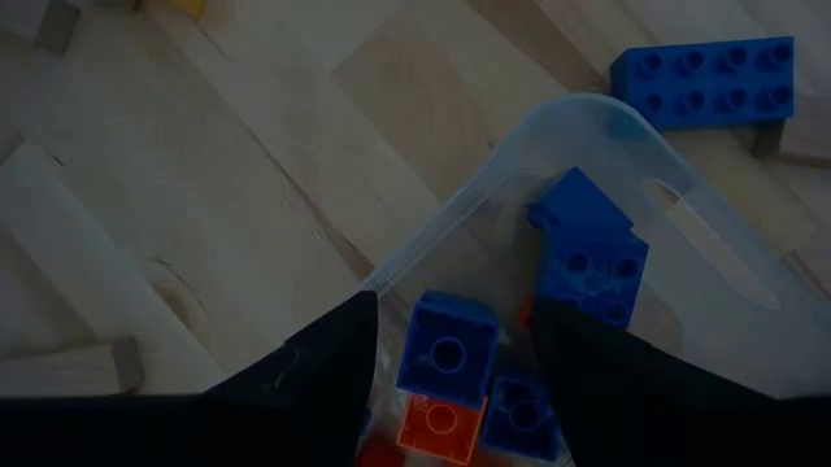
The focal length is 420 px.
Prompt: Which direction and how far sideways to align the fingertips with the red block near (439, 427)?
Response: 0.2 centimeters left, more or less.

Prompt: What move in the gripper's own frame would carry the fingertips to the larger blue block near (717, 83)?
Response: 11.0 centimeters right, 5.4 centimeters up and 8.5 centimeters forward from the fingertips.

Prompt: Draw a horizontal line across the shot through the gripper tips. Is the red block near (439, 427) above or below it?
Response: The red block near (439, 427) appears below the gripper tips in the shot.

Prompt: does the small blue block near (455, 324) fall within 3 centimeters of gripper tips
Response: No.

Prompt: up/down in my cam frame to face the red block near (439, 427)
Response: Move down in the image.

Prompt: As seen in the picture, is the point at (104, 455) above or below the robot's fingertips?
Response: In the picture, the point at (104, 455) is below the robot's fingertips.

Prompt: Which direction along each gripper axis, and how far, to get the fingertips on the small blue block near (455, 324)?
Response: The TCP reaches the small blue block near (455, 324) after a tool-frame translation of 0.3 centimeters right, 2.9 centimeters down and 3.8 centimeters forward.

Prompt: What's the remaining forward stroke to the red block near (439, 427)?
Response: Something like 4.2 centimeters.

